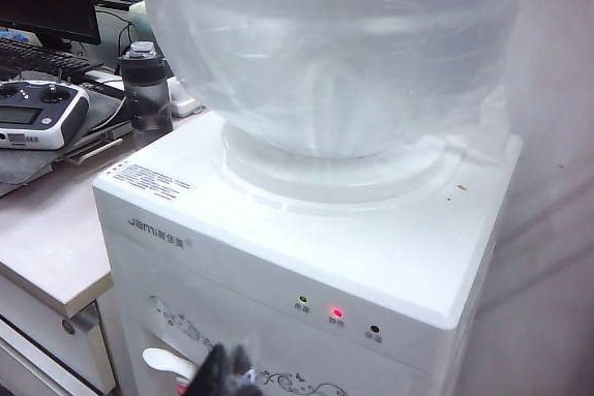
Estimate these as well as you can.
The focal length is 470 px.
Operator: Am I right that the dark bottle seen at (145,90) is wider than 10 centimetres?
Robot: No.
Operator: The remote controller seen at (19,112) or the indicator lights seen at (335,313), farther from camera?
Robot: The remote controller.
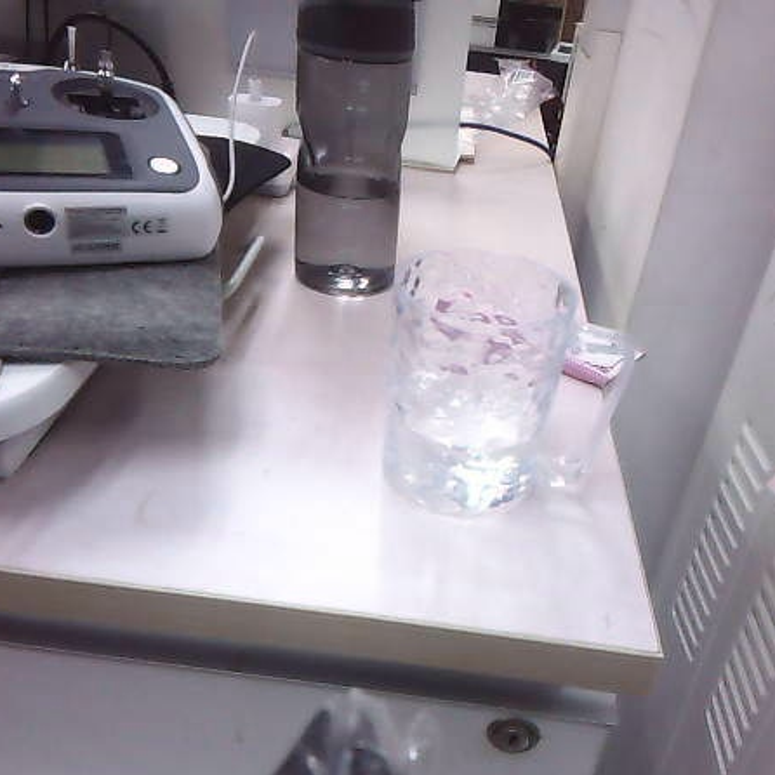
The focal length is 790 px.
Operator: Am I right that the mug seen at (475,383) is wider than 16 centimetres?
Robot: No.
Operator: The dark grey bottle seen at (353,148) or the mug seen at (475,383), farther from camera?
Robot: The dark grey bottle.
